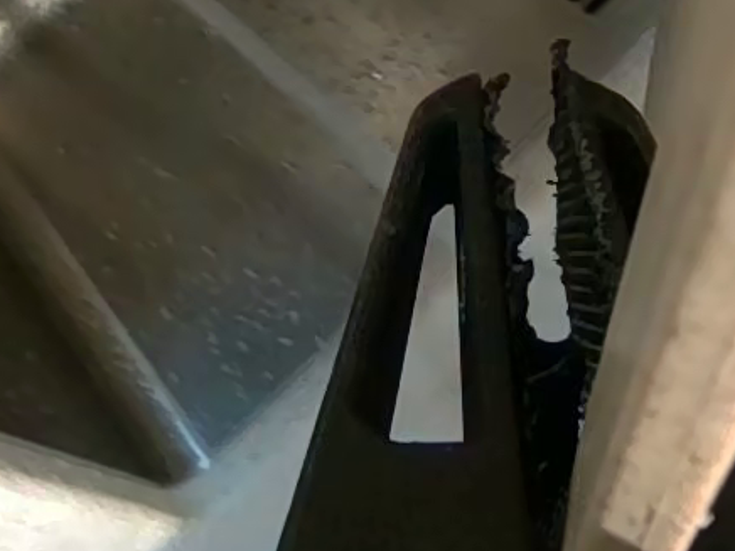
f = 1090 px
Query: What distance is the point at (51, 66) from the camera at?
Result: 43 cm
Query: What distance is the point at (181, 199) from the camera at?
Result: 41 cm
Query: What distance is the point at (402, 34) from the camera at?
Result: 42 cm
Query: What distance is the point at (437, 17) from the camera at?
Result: 42 cm
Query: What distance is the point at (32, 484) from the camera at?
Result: 29 cm
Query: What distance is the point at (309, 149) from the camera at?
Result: 41 cm
